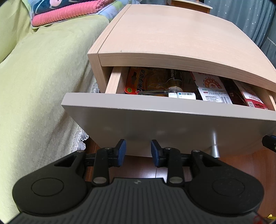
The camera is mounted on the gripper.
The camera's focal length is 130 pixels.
The green cover located at 43,86 or pixel 235,98: which one is nearer the camera?
=> pixel 235,98
How far off is the nightstand located at 172,38 from whoever took this picture in centimeters?
=> 18.5
the depth at pixel 213,172 in centimeters?
=> 6.1
What depth would a depth sensor at the camera report for the white printed packet located at 212,86 in centimeters?
=> 19.3
Estimate how far from the lens the silver handle post located at 215,152 is. In centimeters, please.
=> 15.5
